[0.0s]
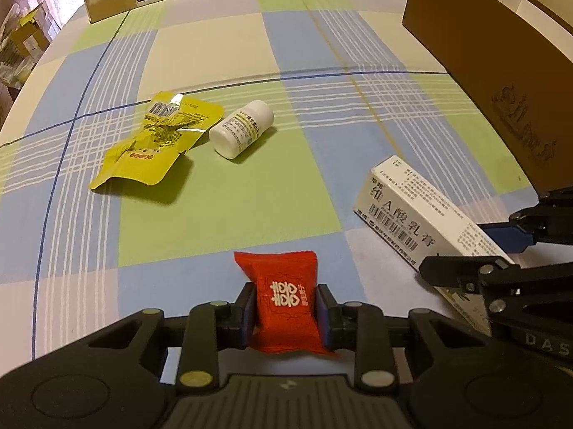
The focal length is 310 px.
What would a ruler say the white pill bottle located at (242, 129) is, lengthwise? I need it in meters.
Maybe 0.051 m.
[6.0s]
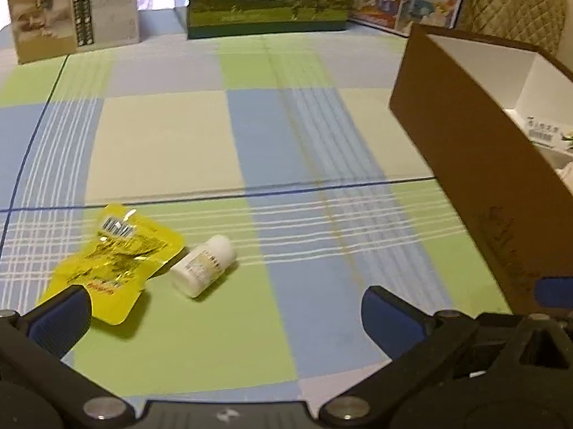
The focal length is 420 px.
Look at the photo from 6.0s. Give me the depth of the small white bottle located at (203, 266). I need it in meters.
Somewhere near 0.281 m.
